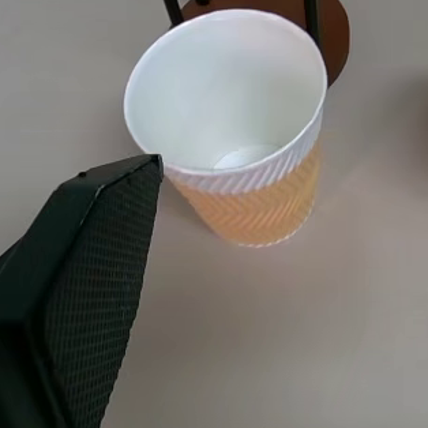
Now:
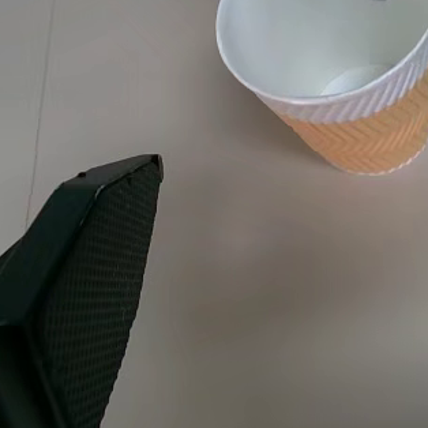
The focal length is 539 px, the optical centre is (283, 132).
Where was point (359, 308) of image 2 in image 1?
[222, 373]
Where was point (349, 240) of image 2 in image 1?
[222, 307]
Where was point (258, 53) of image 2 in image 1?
[159, 124]
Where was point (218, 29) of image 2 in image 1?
[127, 96]
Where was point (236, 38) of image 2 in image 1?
[141, 108]
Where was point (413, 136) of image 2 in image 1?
[290, 216]
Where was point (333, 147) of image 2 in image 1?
[216, 218]
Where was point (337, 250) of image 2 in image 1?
[209, 315]
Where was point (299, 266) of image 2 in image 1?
[171, 328]
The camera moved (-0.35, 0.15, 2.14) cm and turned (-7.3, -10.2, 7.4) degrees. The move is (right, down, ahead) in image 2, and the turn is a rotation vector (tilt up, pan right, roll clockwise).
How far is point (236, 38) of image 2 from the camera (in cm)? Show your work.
Same point in image 1: (141, 108)
Lens distortion: small
Without the rotation = (141, 108) rotated by (7.3, 10.2, -7.4) degrees = (233, 52)
Disparity in y = 52 - 38 = 14 px
Pixels from centre = 52 - 132 = -80 px
Depth = (focal length * move down - pixels from centre * move ahead) / disparity = (539 * 0.15 - (-80) * 2.14) / 14 = (80.85 - (-171.2)) / 14 = 252.05 / 14 = 18.0 cm
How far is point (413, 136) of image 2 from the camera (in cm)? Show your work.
Same point in image 1: (290, 216)
Lens distortion: small
Without the rotation = (290, 216) rotated by (7.3, 10.2, -7.4) degrees = (393, 140)
Disparity in x = 393 - 413 = -20 px
Pixels from centre = 393 - 283 = 110 px
Depth = (focal length * move right - pixels from centre * move ahead) / disparity = (539 * (-0.35) - 110 * 2.14) / (-20) = (-188.65 - 235.4) / (-20) = -424.05 / (-20) = 21.2 cm
